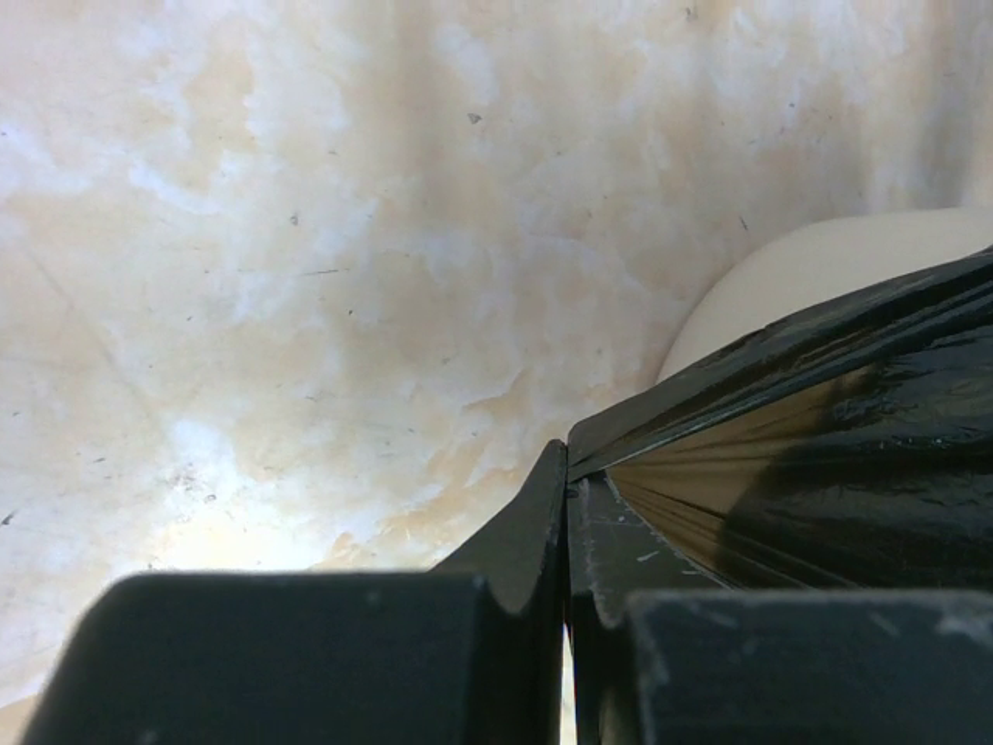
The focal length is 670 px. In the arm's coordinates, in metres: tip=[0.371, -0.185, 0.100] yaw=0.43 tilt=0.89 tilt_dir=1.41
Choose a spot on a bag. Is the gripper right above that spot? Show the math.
Bag: pixel (948, 435)
Where the gripper would land: (423, 397)
Offset right in the picture ≈ 0.042 m
Offset up in the picture ≈ 0.013 m (measured parallel to the ground, though from here the point appears below the landing spot)
Picture right, in the arm's axes = (cos(yaw), sin(yaw)) = (cos(0.43), sin(0.43)) = (0.909, 0.417)
Picture up, in the arm's axes = (-sin(yaw), cos(yaw)) = (-0.417, 0.909)
Move = offset right × picture right + offset up × picture up = 0.042 × (0.909, 0.417) + 0.013 × (-0.417, 0.909) = (0.033, 0.029) m
New position = tip + move = (0.371, -0.185) + (0.033, 0.029) = (0.404, -0.156) m
Length of the move = √(0.033² + 0.029²) = 0.044 m
Lined up (within 0.02 m)? 0.044 ≥ 0.02, so no
